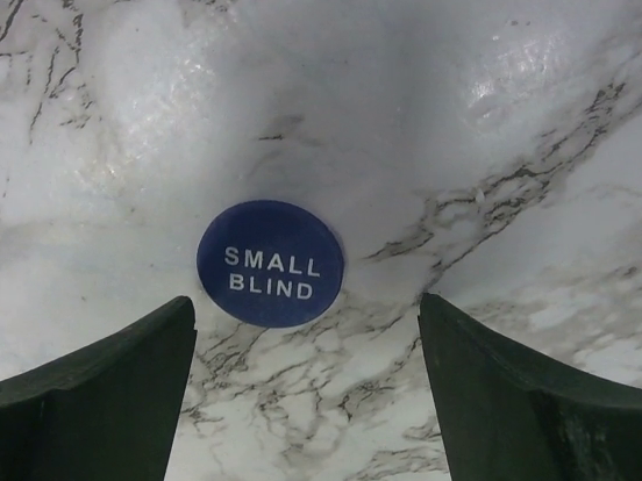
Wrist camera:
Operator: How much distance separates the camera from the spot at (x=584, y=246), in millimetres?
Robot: It's roughly 140 mm from the lens.
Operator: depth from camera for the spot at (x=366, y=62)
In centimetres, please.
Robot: 11.8 cm from the camera.
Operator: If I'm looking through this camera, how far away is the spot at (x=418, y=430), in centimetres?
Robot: 18.7 cm or so.
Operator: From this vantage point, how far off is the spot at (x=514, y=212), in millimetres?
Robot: The depth is 136 mm.
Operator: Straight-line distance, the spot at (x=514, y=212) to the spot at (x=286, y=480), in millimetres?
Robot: 160 mm or so.
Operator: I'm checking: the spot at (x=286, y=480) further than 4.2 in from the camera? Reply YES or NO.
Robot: YES.
